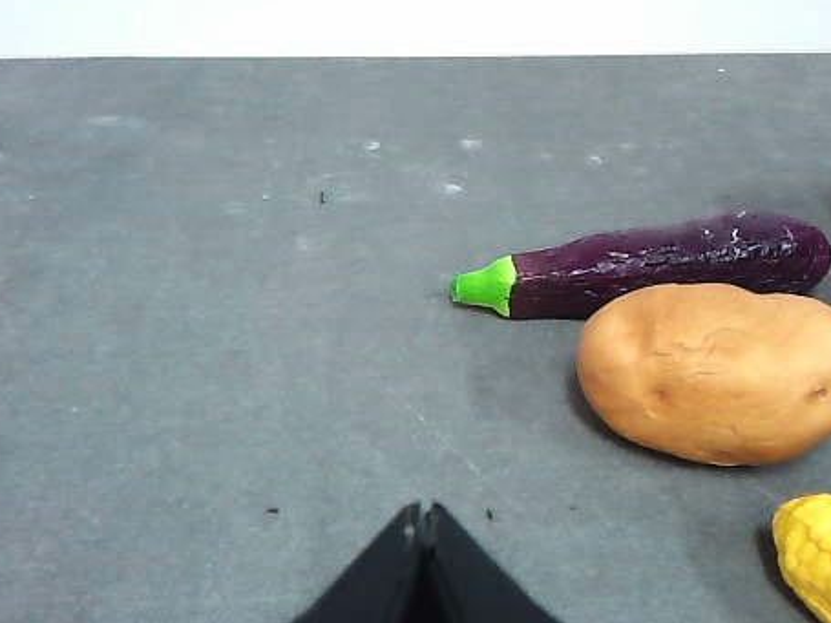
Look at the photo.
[request] Which gripper side, right or left, should face away from the eggplant @ (751, 251) for a sideways push, as the camera sees it?
[A] left
[B] right
[reply] A
[request] After a top-bottom mirror of this image, would the eggplant @ (751, 251) sit in the right or left half?
[A] left
[B] right
[reply] B
